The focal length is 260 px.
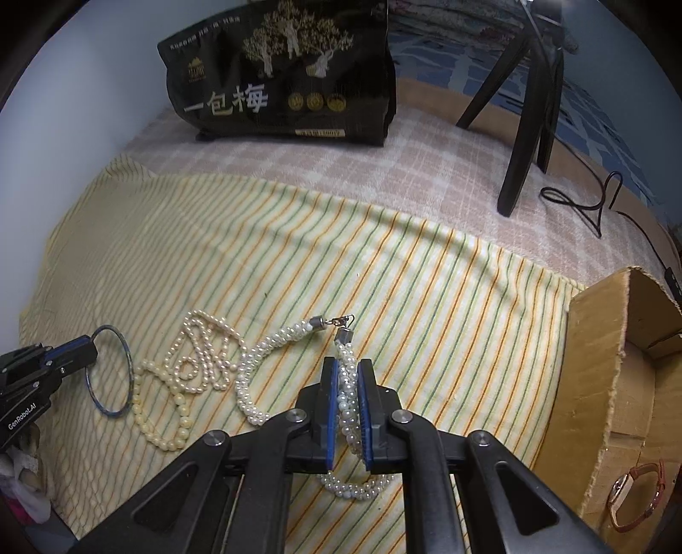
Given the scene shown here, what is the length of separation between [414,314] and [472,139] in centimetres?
21.0

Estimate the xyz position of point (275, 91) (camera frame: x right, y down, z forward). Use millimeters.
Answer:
(-60, -183, 176)

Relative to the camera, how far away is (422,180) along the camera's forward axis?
7.45 inches

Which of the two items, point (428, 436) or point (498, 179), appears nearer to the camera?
point (428, 436)

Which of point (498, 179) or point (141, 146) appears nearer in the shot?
point (498, 179)

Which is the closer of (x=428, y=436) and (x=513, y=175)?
(x=428, y=436)

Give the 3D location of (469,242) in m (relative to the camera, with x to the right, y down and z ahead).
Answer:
(0.083, -0.035, 0.155)

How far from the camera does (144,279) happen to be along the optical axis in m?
0.170

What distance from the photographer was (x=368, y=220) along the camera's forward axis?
0.172 metres

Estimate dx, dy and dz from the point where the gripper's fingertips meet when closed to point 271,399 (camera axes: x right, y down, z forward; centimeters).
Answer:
(-4.1, 2.1, 0.6)

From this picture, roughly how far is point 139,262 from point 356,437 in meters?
0.217

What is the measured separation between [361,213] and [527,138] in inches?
5.85

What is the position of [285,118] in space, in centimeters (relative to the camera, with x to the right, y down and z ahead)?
(-5.3, -16.5, 19.8)

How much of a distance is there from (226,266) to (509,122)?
365 mm

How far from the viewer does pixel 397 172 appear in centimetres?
19.4

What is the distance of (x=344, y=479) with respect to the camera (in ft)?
0.376

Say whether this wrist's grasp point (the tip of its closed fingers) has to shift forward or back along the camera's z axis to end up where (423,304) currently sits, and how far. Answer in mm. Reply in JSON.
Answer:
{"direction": "forward", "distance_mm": 19}

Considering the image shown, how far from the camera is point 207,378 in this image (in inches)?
5.54

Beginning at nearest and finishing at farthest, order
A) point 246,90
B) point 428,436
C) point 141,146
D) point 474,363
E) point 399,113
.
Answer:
point 428,436 → point 474,363 → point 246,90 → point 399,113 → point 141,146

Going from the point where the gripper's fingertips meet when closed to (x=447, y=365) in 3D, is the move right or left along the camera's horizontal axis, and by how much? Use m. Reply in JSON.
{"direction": "right", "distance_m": 0.057}

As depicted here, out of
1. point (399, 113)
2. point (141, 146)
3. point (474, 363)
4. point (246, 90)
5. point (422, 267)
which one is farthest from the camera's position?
point (141, 146)

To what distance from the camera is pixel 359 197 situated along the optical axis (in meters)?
0.184

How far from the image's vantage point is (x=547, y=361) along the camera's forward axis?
127 mm

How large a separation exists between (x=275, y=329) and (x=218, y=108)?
0.236 metres

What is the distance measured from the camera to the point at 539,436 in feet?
0.360

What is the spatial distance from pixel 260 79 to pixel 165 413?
279mm

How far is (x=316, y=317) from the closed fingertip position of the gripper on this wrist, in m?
0.033
